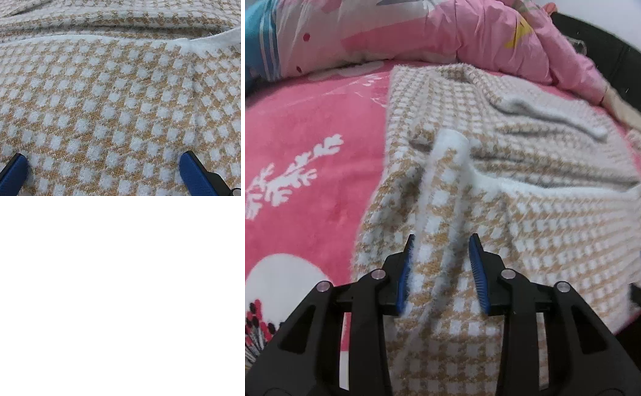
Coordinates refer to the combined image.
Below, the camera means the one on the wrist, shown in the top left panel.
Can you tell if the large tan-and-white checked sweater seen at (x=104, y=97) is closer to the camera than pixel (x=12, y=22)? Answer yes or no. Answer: yes
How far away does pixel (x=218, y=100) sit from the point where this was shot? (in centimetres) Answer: about 12.6 cm
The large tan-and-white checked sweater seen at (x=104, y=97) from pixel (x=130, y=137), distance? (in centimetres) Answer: about 3.1 cm
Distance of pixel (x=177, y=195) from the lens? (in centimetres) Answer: about 9.4 cm
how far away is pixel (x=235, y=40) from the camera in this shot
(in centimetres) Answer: about 14.2 cm
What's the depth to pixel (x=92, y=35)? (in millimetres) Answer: about 157 mm
